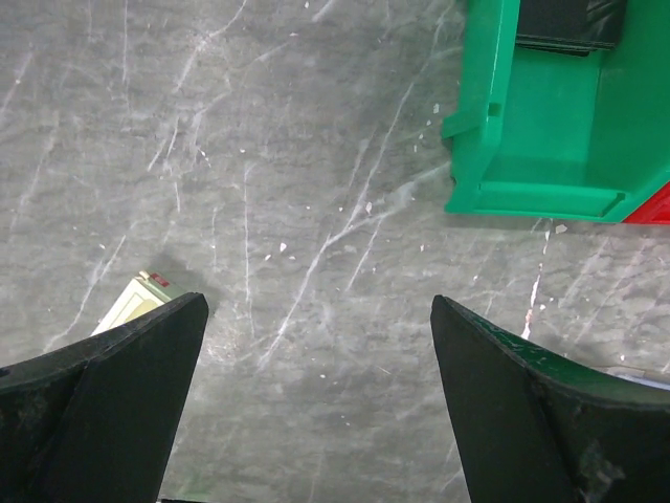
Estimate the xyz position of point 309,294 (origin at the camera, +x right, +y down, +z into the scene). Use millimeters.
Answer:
(-18, 30, 299)

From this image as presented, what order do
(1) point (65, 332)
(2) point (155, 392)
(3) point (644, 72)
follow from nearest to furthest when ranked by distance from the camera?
(2) point (155, 392) < (3) point (644, 72) < (1) point (65, 332)

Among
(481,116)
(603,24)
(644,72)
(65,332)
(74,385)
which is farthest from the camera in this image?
(65,332)

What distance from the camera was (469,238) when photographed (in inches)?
11.80

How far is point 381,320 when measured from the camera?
1.002ft

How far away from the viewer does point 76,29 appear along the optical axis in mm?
264

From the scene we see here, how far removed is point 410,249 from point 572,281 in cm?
12.8

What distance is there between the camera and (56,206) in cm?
28.0

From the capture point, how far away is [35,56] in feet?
0.871

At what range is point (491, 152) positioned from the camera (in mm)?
218

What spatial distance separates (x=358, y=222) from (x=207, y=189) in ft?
0.354

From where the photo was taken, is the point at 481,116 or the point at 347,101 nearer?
the point at 481,116

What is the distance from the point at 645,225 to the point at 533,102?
0.129 metres

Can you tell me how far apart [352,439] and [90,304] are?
8.64 inches

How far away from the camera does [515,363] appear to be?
0.297 ft

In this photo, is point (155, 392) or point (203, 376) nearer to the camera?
point (155, 392)

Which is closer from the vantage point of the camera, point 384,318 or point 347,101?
point 347,101

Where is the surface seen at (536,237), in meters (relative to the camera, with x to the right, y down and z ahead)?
(0.150, -0.013, 0.302)

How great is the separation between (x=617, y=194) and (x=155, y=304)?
0.978ft

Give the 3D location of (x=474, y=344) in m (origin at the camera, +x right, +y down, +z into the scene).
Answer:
(0.039, 0.025, 0.114)

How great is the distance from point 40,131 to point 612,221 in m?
0.389

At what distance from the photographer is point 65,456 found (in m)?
0.076

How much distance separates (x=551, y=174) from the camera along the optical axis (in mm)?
296
